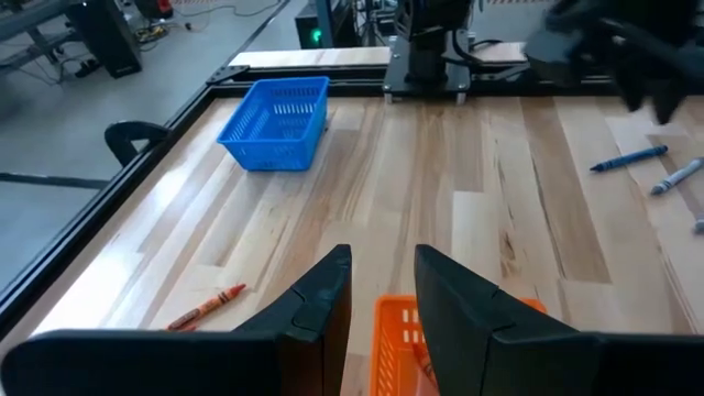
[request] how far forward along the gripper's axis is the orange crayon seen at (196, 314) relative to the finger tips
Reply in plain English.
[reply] Still 169 mm.
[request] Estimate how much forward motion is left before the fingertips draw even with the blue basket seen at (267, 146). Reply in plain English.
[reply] 318 mm ahead.
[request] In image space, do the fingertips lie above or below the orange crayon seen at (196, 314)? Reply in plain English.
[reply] The fingertips appear above the orange crayon seen at (196, 314) in the camera image.
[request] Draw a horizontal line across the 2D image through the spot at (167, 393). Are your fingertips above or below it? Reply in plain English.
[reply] The fingertips appear above the spot at (167, 393) in the 2D image.
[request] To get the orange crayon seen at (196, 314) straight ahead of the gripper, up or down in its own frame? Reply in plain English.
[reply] Shift down.
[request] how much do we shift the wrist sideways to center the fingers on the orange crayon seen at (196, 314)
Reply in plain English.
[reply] I'd say 153 mm to the left.
